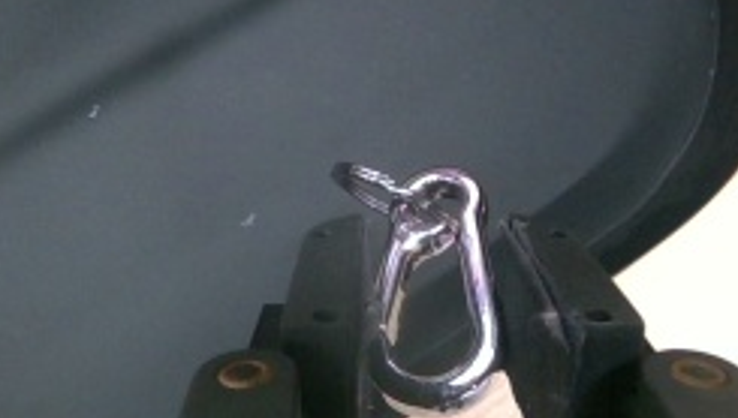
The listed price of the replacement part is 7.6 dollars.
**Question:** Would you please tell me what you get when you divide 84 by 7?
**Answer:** Dividing 84 by 7 gives 12.

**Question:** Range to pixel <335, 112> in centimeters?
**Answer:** 17.9

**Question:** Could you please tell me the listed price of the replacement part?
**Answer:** The listed price of the replacement part is 7.6 dollars.

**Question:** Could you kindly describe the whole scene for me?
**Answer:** A shiny metal carabiner with a small ring attached sits between the two dark jaws of a gripper. Behind it is a smooth dark grey surface with a curved, raised edge and a couple of tiny pale specks. A bright, pale area is visible beyond the edge at the lower right.

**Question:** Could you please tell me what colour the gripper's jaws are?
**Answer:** Black or very dark grey

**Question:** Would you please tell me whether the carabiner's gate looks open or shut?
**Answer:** It looks shut

